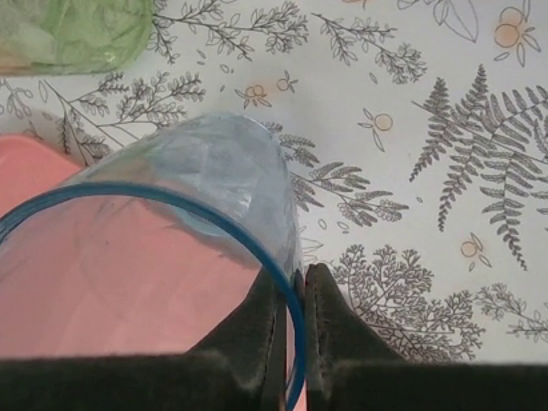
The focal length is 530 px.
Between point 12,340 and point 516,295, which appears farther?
point 516,295

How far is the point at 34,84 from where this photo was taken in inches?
11.43

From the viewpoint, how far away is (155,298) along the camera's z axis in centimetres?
17.3

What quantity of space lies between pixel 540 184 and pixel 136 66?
208mm

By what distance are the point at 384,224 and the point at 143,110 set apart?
13.7 centimetres

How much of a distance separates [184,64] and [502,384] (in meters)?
0.26

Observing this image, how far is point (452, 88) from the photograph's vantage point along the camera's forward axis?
0.780 feet

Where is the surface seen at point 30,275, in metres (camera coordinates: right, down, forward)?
(-0.065, 0.019, 0.144)

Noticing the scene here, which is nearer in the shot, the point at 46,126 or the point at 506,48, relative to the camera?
the point at 506,48

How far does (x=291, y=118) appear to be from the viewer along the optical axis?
0.848 feet

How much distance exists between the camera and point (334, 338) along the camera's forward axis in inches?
3.48

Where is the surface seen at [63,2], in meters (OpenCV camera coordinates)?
(-0.078, -0.076, 0.199)

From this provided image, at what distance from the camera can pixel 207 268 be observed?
18.3 centimetres

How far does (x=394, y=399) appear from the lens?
0.03m

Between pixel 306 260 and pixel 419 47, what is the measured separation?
117mm

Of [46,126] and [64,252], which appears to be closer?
[64,252]

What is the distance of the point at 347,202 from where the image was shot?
25.8cm

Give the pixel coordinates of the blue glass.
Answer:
(144, 234)
